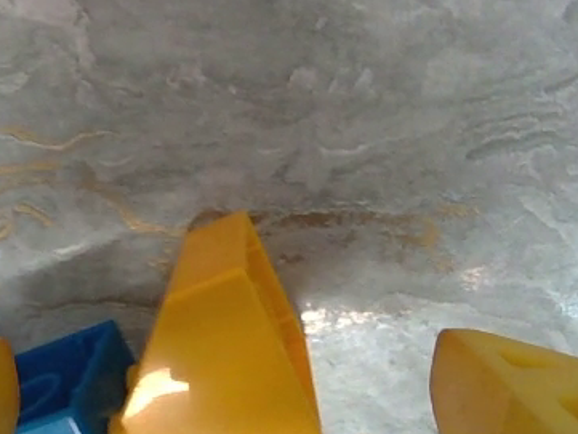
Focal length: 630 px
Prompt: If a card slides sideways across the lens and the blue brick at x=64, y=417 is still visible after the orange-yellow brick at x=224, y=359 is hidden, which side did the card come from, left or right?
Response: right

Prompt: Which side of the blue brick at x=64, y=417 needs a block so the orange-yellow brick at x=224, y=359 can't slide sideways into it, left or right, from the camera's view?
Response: right

